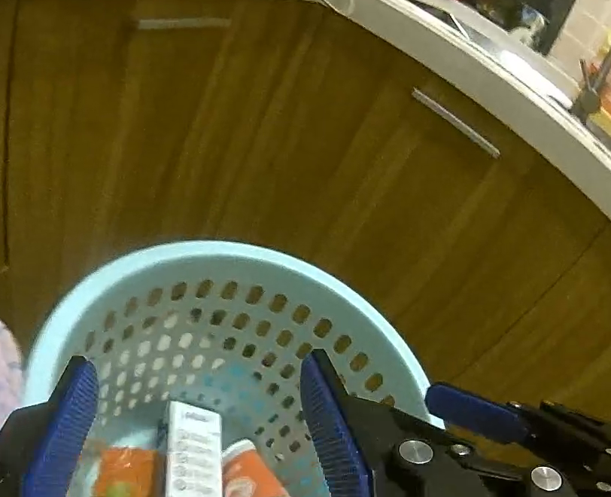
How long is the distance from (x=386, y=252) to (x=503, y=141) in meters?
0.257

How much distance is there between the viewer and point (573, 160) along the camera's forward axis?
50.4 cm

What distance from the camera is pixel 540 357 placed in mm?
627

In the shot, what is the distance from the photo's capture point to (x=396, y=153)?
25.70 inches

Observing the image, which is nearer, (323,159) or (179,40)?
(179,40)

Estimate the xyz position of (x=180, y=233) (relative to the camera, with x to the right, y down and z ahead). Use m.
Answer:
(-0.217, -0.027, 0.790)

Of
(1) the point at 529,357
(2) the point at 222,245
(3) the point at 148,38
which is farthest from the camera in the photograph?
(1) the point at 529,357

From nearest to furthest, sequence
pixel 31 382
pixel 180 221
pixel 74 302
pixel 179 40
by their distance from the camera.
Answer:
pixel 31 382
pixel 74 302
pixel 179 40
pixel 180 221

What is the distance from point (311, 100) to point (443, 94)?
0.212 metres

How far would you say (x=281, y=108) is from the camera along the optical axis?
730 millimetres

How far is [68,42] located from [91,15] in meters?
0.033

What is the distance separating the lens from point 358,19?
0.583 meters

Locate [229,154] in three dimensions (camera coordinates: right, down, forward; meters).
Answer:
(-0.122, -0.155, 0.748)

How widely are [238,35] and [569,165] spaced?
45.1 cm

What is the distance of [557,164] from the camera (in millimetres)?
519

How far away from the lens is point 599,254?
531 millimetres

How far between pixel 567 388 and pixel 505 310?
16.9cm

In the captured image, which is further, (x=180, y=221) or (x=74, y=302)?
(x=180, y=221)

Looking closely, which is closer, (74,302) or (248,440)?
(74,302)

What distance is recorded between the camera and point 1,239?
43.5 centimetres

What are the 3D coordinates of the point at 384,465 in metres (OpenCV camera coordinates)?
(0.017, 0.040, 0.080)

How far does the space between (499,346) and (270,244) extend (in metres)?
0.441

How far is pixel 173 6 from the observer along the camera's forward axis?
42.1 centimetres
